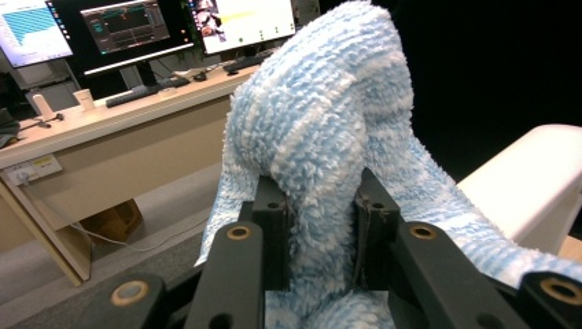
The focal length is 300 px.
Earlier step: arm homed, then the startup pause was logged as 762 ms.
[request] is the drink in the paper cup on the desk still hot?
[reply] Can't tell from a photo whether there's a drink in it or how hot it is.
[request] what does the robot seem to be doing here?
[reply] picking up or folding a fluffy cloth
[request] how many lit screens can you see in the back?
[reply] There are three lit screens.
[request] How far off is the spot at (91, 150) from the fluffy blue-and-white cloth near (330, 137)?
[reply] 1.49m.
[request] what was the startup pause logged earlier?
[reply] 762 ms
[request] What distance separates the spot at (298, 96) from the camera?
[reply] 0.09m.
